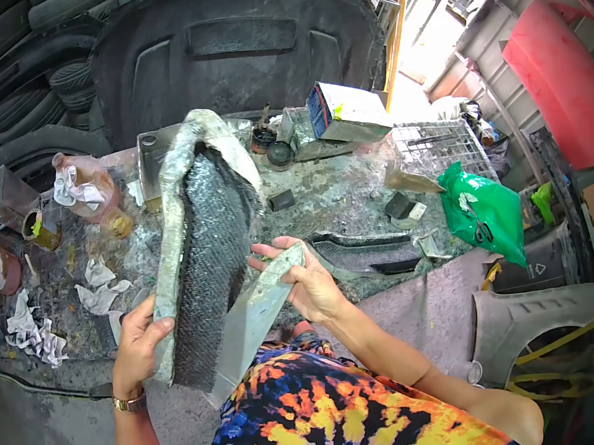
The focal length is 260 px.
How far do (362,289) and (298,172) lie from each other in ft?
1.397

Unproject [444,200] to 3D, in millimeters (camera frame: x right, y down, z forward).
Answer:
(588, -89, 906)

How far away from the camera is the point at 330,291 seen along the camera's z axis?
13.24 inches

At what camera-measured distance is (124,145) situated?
126.4 centimetres

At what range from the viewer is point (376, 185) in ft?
2.852

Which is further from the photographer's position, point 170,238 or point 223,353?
point 223,353

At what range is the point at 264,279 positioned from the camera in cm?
38.6

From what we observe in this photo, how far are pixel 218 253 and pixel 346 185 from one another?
0.625 metres

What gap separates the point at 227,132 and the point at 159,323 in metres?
0.252

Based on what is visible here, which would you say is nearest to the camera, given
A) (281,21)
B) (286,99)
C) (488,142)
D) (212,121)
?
(212,121)

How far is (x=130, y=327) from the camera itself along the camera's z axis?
22.5 cm

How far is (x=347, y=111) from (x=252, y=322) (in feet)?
1.964

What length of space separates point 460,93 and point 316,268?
293.4cm

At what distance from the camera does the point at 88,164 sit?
1.634ft

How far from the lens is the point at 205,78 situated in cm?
126.5

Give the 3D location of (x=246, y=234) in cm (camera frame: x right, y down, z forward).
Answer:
(-6.6, 1.6, 33.0)

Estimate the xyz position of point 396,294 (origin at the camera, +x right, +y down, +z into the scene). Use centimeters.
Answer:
(66.6, 47.9, 157.5)

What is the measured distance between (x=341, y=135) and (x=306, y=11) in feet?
3.186

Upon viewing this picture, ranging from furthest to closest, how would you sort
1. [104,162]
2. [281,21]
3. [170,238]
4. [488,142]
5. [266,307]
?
[488,142] → [281,21] → [104,162] → [266,307] → [170,238]

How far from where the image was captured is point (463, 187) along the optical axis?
2.960ft

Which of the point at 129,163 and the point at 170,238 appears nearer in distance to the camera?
the point at 170,238

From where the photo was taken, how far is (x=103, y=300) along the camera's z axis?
550mm

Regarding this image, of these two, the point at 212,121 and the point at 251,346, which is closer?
the point at 212,121
